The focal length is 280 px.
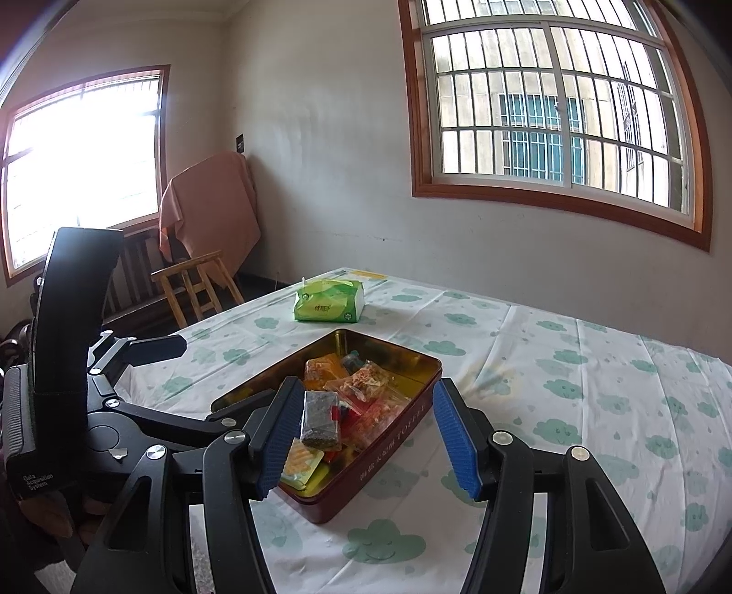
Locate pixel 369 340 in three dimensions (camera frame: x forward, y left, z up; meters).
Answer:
(0.408, -0.003, -0.044)

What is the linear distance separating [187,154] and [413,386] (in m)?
3.078

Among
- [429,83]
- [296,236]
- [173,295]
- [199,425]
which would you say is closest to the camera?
[199,425]

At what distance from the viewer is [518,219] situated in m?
1.070

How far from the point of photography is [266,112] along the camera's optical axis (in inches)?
71.84

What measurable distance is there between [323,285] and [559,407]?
488 mm

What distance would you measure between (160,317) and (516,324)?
2.415 m

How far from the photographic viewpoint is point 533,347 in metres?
0.438

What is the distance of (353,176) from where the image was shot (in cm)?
155.2

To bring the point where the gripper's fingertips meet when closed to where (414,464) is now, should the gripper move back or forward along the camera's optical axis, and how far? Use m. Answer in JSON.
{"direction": "forward", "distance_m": 0.129}

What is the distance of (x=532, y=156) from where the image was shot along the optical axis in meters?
1.076

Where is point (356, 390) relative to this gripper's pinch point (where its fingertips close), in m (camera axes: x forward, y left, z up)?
(0.190, 0.014, -0.058)

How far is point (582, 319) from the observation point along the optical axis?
3.258 feet

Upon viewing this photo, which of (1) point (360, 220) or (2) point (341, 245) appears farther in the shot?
(2) point (341, 245)

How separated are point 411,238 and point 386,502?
137.9cm

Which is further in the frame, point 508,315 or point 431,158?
point 431,158

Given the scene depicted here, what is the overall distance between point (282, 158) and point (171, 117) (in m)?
1.533

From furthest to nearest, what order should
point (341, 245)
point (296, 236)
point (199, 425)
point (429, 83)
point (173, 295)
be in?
point (296, 236)
point (341, 245)
point (429, 83)
point (173, 295)
point (199, 425)

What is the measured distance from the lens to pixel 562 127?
0.841m

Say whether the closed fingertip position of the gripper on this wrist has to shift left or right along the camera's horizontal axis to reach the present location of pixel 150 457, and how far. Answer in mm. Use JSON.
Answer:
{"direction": "left", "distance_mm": 68}

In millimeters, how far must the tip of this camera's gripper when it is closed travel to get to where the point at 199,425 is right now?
83

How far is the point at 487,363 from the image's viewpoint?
0.412 meters

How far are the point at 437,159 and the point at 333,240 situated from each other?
2.798ft

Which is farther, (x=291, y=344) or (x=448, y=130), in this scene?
(x=448, y=130)

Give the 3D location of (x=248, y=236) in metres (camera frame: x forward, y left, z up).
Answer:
(2.206, 1.022, 0.630)

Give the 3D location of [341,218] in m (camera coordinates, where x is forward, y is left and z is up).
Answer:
(1.726, 0.169, 0.585)

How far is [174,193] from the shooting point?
1.666 metres
